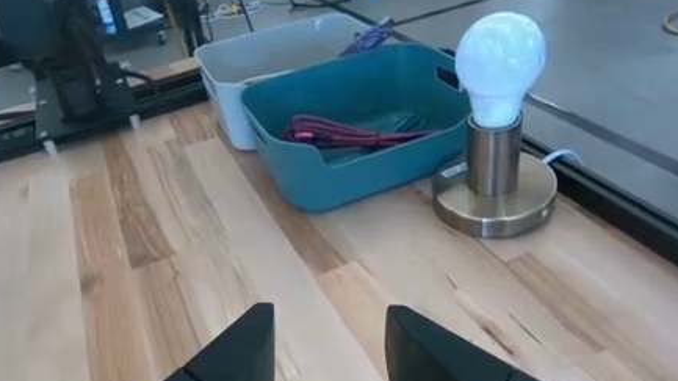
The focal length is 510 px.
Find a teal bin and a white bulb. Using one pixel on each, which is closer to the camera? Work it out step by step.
Teal bin: at (378, 88), depth: about 53.9 cm
White bulb: at (503, 44), depth: about 33.3 cm
Comparison: 33.3 < 53.9
Answer: white bulb
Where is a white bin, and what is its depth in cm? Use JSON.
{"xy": [287, 47], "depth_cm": 62.7}
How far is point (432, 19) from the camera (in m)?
3.31
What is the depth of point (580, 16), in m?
3.02
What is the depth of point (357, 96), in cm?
53.6
